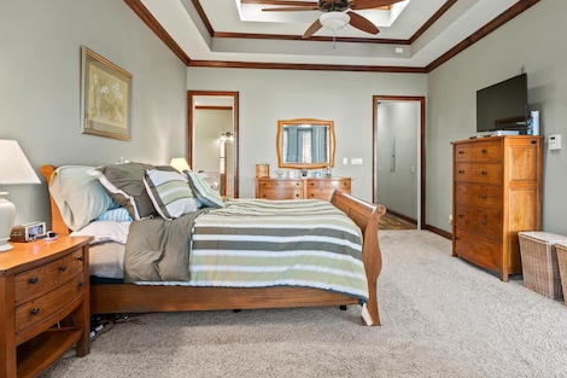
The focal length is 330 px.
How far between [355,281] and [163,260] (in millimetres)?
1247

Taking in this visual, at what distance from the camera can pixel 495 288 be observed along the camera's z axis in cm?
285

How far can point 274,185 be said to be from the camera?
5304 mm

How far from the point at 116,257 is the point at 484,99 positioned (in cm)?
396

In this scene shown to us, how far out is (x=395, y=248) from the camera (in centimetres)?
436

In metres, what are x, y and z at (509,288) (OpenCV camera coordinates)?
(2.03, 0.88, 2.83)

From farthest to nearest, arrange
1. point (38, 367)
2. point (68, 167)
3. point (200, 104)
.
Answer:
point (200, 104) → point (68, 167) → point (38, 367)

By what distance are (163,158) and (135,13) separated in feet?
5.75

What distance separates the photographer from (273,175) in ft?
18.7

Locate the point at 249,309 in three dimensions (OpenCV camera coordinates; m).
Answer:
(-0.24, 0.90, 2.59)

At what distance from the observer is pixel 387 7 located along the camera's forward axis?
173 inches

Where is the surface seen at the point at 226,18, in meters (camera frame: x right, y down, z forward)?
(-0.75, -2.30, 4.45)

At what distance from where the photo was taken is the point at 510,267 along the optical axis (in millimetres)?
3005

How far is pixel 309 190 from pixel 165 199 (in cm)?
303

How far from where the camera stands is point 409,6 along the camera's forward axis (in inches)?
153

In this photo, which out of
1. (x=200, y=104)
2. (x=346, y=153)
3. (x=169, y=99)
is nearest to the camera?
(x=169, y=99)

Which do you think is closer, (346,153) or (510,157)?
(510,157)

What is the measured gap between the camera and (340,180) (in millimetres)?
5285

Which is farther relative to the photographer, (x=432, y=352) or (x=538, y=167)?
(x=538, y=167)

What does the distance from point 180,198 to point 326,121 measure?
3563mm

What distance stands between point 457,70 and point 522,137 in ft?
6.82

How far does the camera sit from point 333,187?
17.4 feet

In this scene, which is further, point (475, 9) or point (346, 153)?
point (346, 153)
